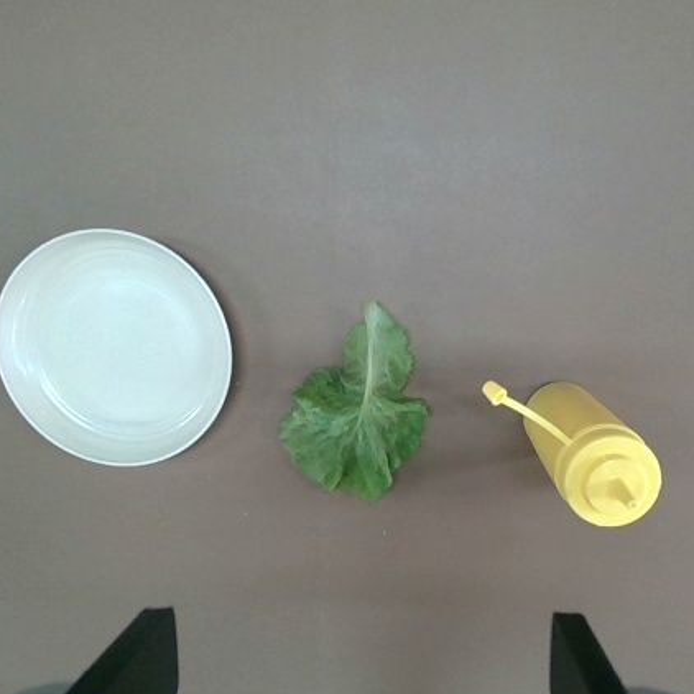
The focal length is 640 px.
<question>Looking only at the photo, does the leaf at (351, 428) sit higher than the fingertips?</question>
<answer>yes</answer>
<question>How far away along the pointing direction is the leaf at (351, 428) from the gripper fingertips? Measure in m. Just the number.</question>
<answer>0.382</answer>
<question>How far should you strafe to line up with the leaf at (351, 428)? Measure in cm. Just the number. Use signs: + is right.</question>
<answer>-3.7</answer>
